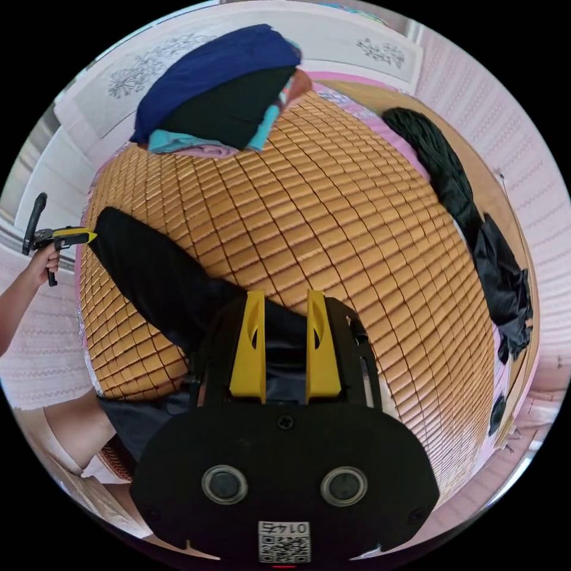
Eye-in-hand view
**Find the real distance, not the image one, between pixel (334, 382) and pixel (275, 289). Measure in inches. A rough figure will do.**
I'd say 7 inches.

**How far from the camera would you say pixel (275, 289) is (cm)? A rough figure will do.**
22 centimeters, roughly.

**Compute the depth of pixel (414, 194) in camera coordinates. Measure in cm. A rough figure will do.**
About 25 centimeters from the camera.

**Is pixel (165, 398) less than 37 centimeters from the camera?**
Yes.

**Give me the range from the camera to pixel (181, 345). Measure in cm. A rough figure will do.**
About 21 centimeters from the camera.

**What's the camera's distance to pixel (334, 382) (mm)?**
About 61 millimeters from the camera.

